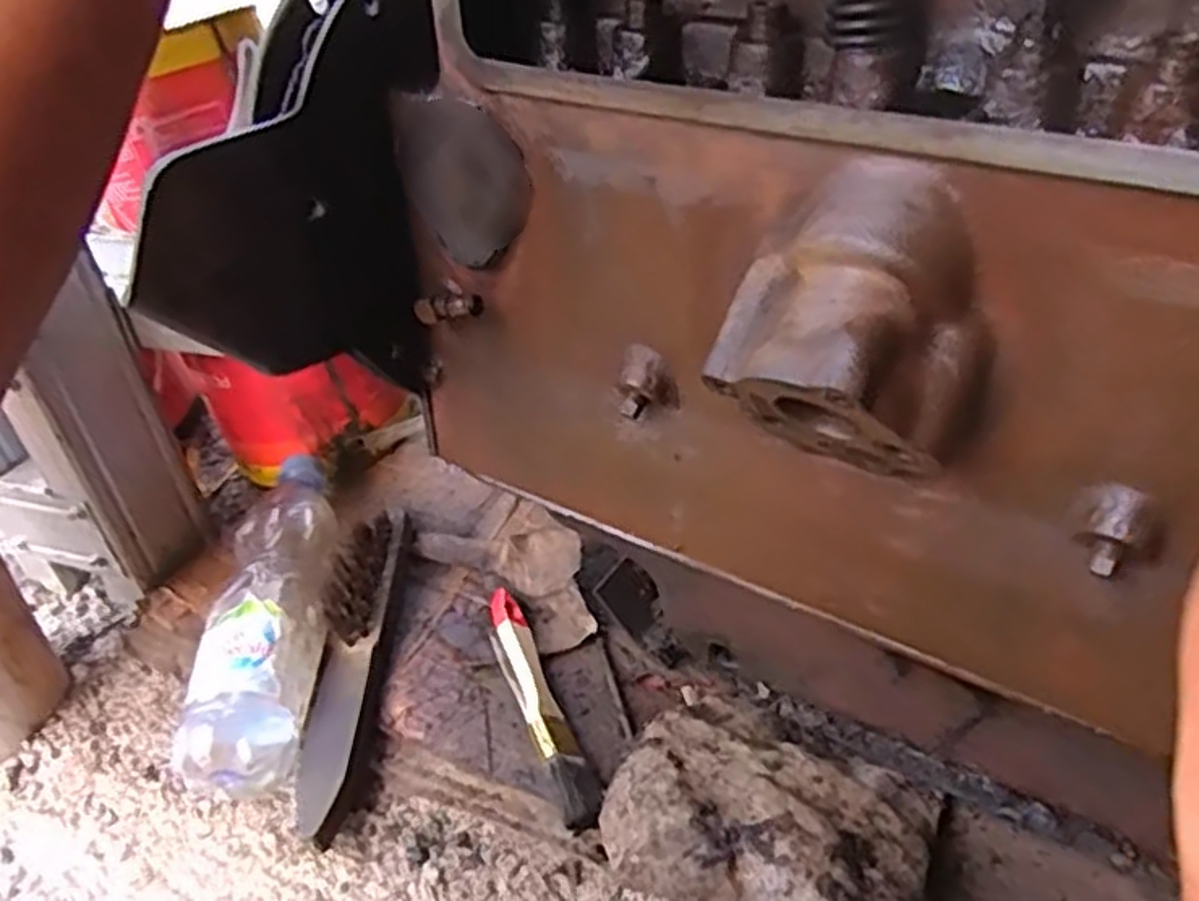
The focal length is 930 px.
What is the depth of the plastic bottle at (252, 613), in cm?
58.8
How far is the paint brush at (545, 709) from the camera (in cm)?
53.9
